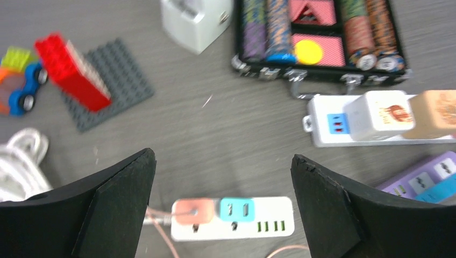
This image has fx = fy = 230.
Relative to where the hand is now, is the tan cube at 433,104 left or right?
Right.
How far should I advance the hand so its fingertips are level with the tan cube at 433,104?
Roughly 140 mm.
